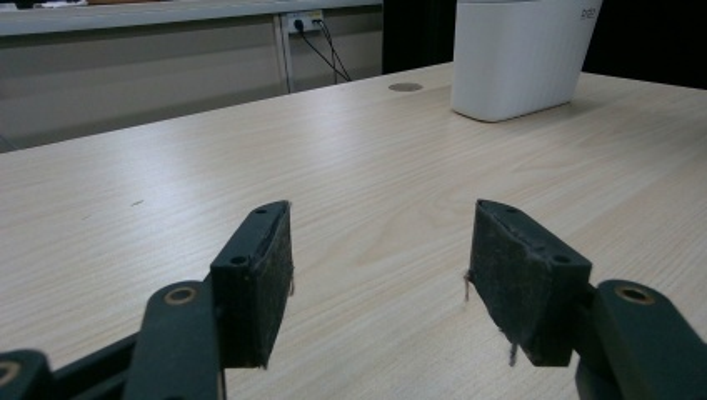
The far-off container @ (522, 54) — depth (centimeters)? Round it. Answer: 34 centimeters, roughly.
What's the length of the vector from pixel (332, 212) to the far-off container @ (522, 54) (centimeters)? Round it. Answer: ~25 centimeters
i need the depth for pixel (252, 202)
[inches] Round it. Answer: It's 10 inches away.
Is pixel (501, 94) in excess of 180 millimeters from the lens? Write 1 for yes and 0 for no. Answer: 1
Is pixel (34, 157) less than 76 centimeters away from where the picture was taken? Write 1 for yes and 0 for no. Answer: 1
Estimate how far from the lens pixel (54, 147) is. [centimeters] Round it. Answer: The depth is 36 centimeters.
